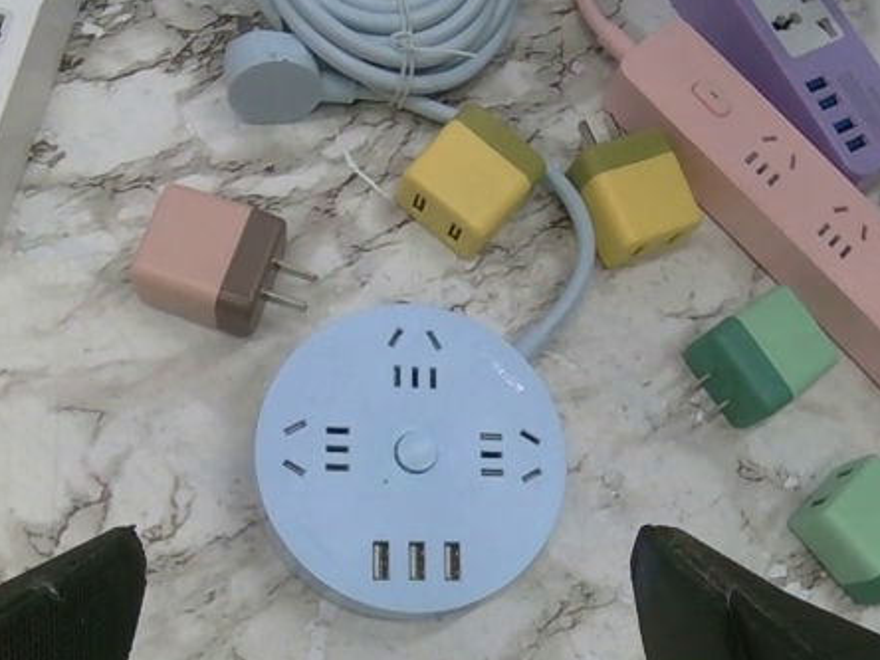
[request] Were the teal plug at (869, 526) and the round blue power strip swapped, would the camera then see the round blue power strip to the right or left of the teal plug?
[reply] Right.
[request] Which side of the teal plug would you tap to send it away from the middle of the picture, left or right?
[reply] Left.
